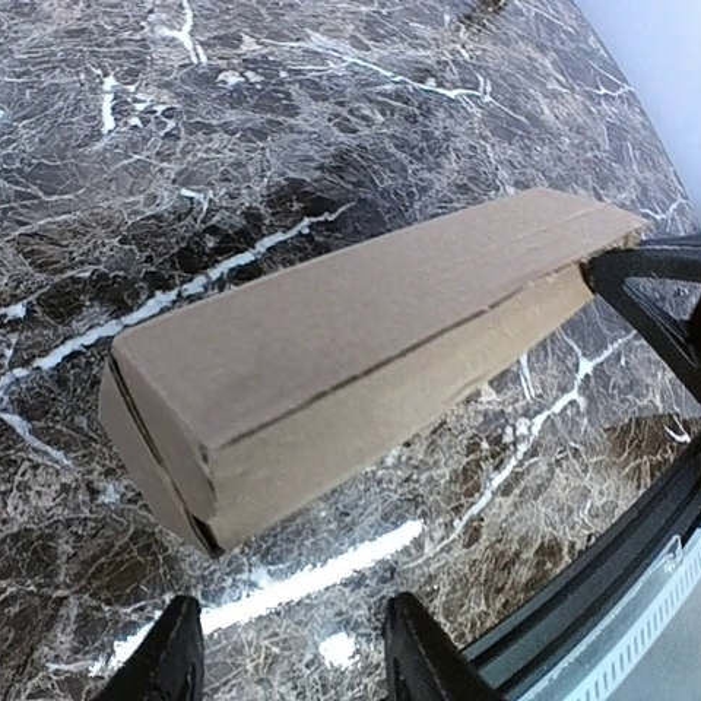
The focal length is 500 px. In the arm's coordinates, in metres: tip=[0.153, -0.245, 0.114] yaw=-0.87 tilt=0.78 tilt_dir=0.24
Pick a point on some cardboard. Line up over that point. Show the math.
Cardboard: pixel (250, 397)
Spot straight below the gripper: (193, 554)
Error right in the image: about -0.012 m, ignoring height (the point only appears right of the landing spot because of the viewpoint)
Error up in the image: about 0.044 m
Image right, in the arm's axes = (cos(yaw), sin(yaw)) = (cos(-0.87), sin(-0.87)) = (0.645, -0.764)
Image up, in the arm's axes = (-sin(yaw), cos(yaw)) = (0.764, 0.645)
Move = error right * image right + error up * image up = -0.012 * (0.645, -0.764) + 0.044 * (0.764, 0.645) = (0.026, 0.038) m
Goal = tip + move = (0.153, -0.245) + (0.026, 0.038) = (0.179, -0.207) m
Distance to move = sqrt(0.026^2 + 0.038^2) = 0.046 m
Lined up before the move (within 0.02 m)? 0.046 >= 0.02, so no
